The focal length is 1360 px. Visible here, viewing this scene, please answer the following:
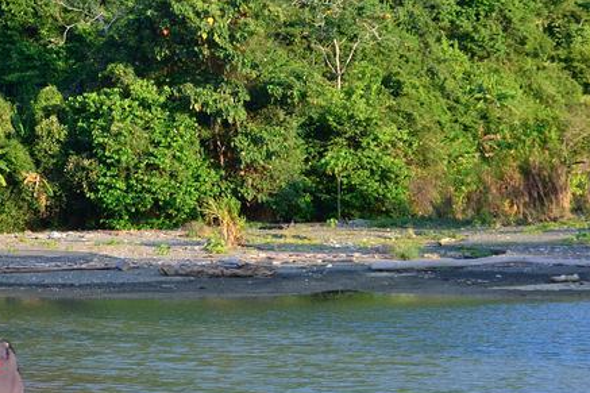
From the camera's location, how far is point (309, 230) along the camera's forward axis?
2756cm

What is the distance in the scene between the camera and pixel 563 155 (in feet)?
101

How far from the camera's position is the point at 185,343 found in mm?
15474

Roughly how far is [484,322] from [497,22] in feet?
79.6

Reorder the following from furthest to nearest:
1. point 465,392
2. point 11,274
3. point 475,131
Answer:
1. point 475,131
2. point 11,274
3. point 465,392

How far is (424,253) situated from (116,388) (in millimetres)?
11915

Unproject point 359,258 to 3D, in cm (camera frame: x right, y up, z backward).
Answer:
(111, -106, -2346)

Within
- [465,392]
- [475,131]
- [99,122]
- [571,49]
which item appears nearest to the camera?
[465,392]

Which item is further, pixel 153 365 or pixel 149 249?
pixel 149 249

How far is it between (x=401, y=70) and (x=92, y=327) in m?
18.2

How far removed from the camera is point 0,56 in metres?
34.0

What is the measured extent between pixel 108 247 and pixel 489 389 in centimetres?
1267

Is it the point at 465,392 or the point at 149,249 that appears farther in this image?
the point at 149,249

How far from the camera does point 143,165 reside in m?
27.9

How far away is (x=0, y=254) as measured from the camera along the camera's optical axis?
23.6 meters

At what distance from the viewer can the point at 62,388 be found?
12625mm

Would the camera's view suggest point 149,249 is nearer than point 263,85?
Yes

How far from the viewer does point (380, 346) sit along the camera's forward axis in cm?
1542

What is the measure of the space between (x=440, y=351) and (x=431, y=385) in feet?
6.27

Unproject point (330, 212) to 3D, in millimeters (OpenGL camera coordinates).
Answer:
(773, -352, -30009)

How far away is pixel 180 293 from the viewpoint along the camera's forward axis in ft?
66.5

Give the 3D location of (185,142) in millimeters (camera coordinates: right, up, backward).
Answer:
(-2277, 1127, -28403)

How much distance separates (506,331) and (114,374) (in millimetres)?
5252
